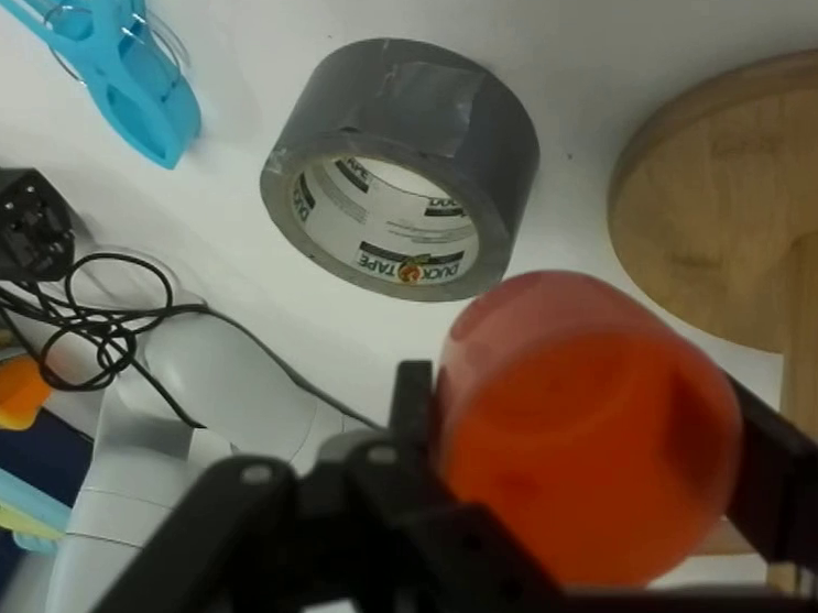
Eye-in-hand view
Q1. Going straight to the blue clip from the grey tape roll, does the wrist move toward the image's left or right side?
A1. Left.

Q2. Reading this photo left to right like a line of text, which comes first, the blue clip or the grey tape roll?
A2. The blue clip.

Q3. If the photo were rotated 90 degrees clockwise, which would be further right: the grey tape roll or the blue clip?
A3. The blue clip.

